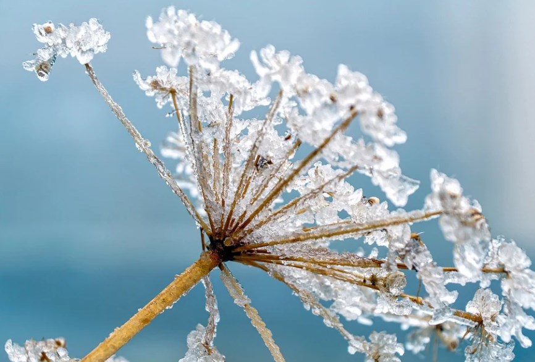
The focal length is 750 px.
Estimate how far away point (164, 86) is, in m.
0.133
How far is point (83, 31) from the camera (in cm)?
12.9
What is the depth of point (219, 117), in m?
0.129
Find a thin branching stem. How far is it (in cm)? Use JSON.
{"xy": [346, 229], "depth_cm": 11.4}
